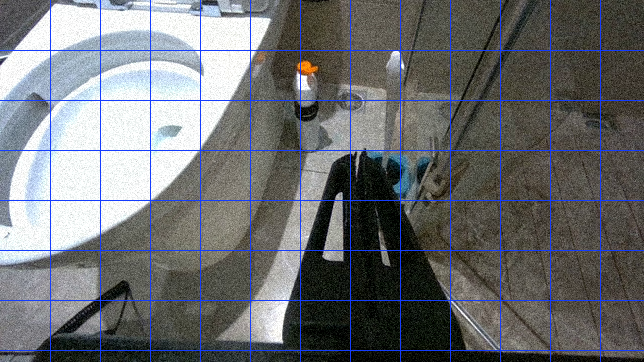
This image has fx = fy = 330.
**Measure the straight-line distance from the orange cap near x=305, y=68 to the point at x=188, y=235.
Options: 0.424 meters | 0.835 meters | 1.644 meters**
0.424 meters

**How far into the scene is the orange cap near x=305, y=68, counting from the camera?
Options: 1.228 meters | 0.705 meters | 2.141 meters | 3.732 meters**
0.705 meters

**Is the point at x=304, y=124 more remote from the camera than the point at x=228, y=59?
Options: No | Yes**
Yes

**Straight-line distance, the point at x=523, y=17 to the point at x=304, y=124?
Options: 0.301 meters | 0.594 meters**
0.594 meters

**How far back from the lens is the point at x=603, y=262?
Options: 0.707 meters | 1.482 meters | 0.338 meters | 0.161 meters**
0.707 meters

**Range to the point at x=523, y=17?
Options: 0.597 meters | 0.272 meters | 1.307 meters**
0.272 meters

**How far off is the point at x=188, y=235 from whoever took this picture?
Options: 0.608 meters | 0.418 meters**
0.608 meters

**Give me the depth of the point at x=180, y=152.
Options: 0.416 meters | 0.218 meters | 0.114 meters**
0.416 meters

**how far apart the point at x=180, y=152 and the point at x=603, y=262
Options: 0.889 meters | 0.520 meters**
0.889 meters

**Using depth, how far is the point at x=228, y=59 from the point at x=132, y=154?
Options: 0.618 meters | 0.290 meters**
0.290 meters

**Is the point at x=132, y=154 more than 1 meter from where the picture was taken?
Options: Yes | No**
No

